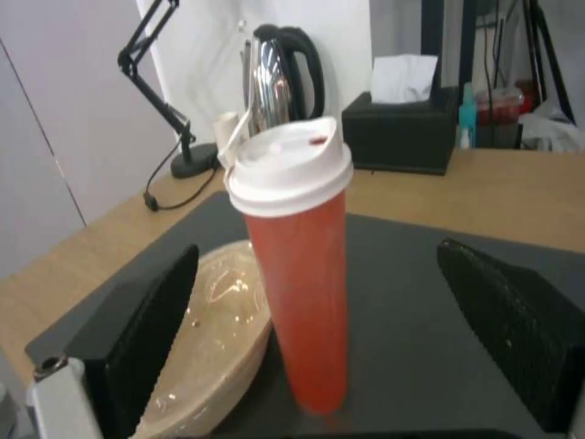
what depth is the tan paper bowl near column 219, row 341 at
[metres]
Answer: 0.335 m.
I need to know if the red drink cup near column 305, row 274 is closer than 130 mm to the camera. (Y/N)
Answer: N.
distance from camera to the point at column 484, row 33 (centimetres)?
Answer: 138.3 cm.
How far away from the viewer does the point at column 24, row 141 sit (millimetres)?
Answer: 936 mm.
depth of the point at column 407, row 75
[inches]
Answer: 22.7 in.
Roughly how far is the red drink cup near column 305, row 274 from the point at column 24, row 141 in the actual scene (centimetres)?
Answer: 115.6 cm.
